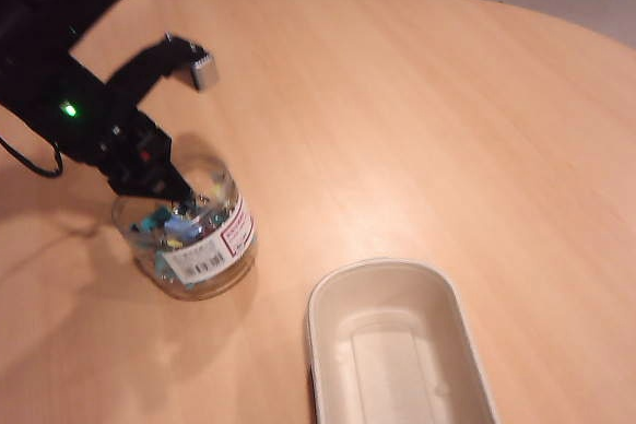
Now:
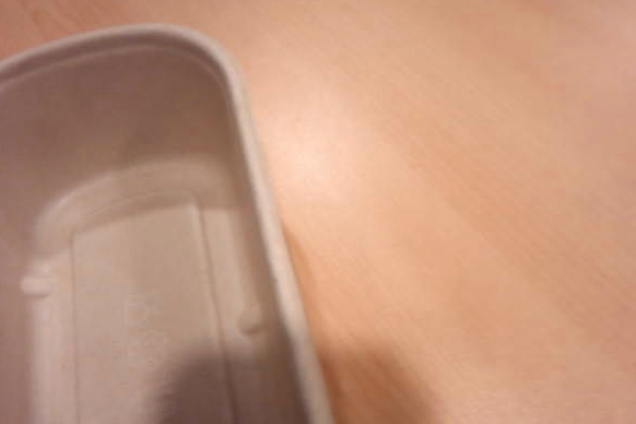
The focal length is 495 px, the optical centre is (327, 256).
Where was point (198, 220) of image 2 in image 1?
[412, 340]
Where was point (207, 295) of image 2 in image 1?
[418, 377]
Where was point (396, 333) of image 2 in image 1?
[504, 412]
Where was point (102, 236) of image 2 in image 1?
[367, 338]
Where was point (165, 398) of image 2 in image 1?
[400, 418]
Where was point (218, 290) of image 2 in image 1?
[423, 375]
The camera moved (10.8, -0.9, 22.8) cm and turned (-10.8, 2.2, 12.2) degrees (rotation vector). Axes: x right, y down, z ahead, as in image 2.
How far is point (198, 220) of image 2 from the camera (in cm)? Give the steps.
Same point in image 1: (412, 340)
Lens distortion: small
Without the rotation = (412, 340) rotated by (10.8, -2.2, -12.2) degrees = (398, 229)
Shift in x = 398 - 198 = 200 px
Pixels from centre = 398 - 327 = 71 px
Depth = (focal length * move right - pixels from centre * move ahead) / shift = (495 * 10.8 - 71 * 22.8) / 200 = (5346 - 1618.8) / 200 = 3727.2 / 200 = 18.6 cm
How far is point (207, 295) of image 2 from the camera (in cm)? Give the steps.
Same point in image 1: (418, 377)
Lens distortion: small
Without the rotation = (418, 377) rotated by (10.8, -2.2, -12.2) degrees = (410, 262)
Shift in x = 410 - 207 = 203 px
Pixels from centre = 410 - 327 = 83 px
Depth = (focal length * move right - pixels from centre * move ahead) / shift = (495 * 10.8 - 83 * 22.8) / 203 = (5346 - 1892.4) / 203 = 3453.6 / 203 = 17.0 cm
